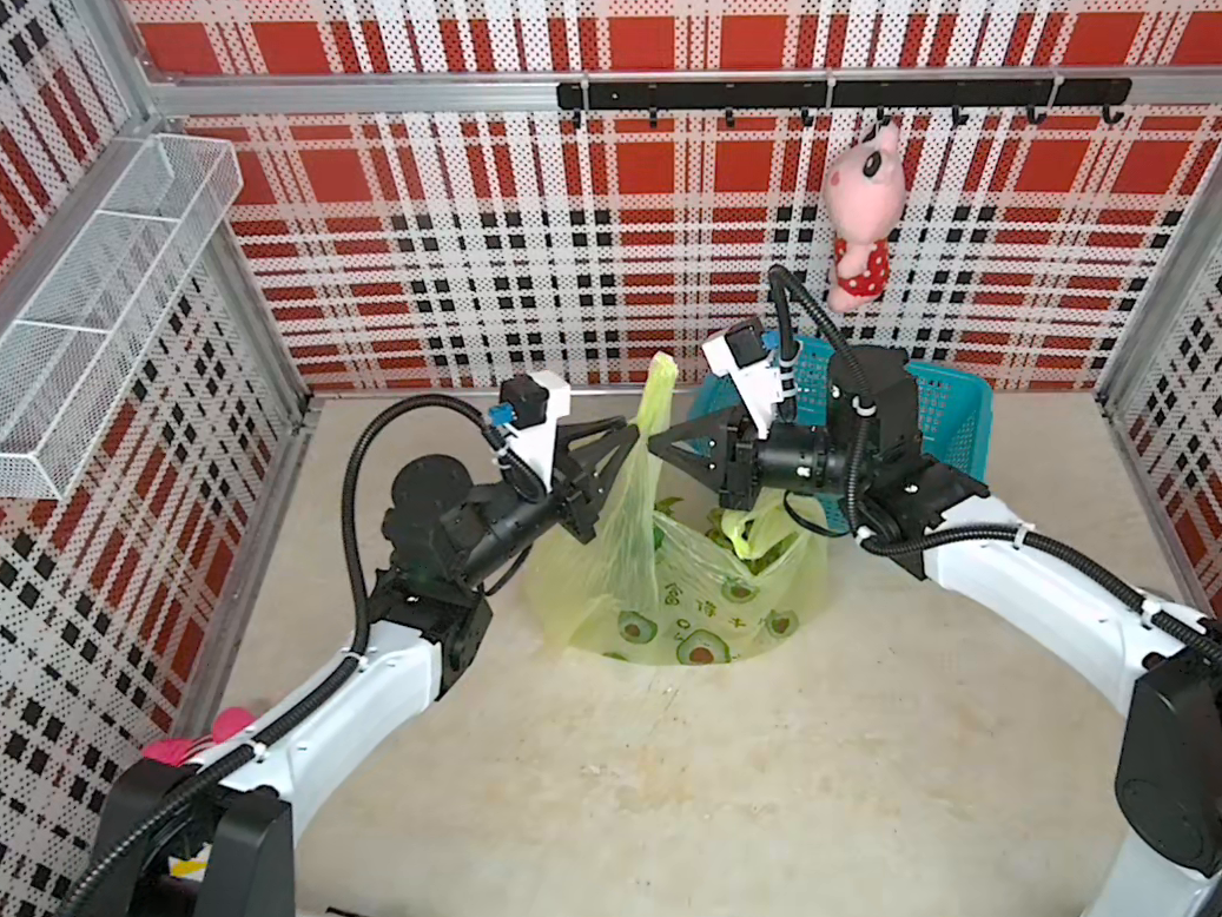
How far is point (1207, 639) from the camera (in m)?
0.493
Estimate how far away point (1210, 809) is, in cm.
46.8
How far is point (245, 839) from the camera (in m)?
0.426
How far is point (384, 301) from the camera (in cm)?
116.0
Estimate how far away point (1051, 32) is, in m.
0.888
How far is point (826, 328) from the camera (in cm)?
58.1
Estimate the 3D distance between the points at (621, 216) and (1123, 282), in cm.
66.2
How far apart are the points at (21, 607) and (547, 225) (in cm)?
67.6
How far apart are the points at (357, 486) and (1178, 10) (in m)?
0.918
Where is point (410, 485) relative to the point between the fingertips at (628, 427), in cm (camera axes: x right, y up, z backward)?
-15.0, -5.0, 14.0
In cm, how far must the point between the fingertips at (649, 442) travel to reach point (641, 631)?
22.8
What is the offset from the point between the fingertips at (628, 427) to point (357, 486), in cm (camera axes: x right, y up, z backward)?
-20.9, -5.1, 8.1
